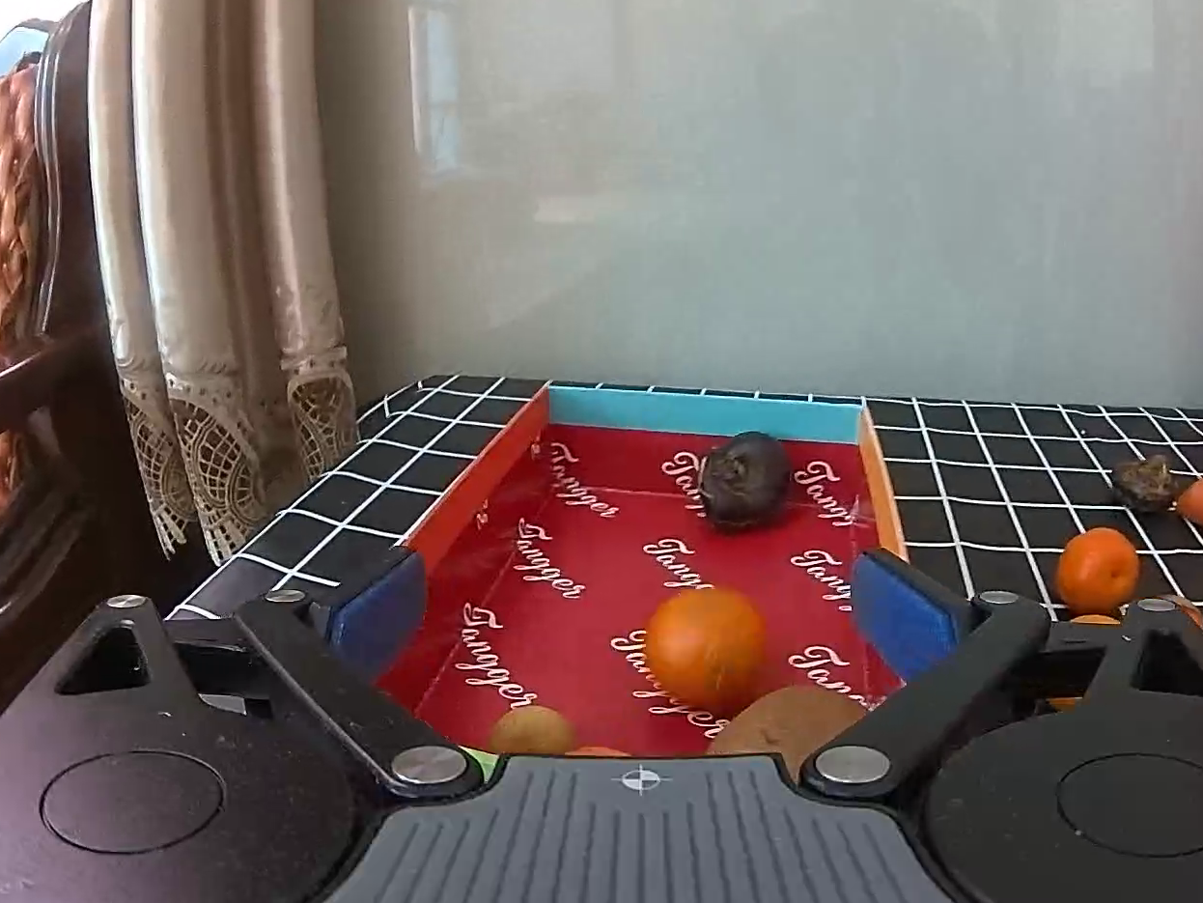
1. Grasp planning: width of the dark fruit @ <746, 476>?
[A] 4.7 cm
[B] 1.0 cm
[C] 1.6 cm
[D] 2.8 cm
[A] 4.7 cm
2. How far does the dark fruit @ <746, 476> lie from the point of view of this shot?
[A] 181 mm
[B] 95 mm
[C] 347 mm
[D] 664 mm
[C] 347 mm
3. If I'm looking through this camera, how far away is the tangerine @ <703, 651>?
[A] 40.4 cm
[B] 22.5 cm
[B] 22.5 cm
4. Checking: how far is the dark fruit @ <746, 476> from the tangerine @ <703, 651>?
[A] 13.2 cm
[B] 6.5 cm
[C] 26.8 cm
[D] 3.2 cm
[A] 13.2 cm
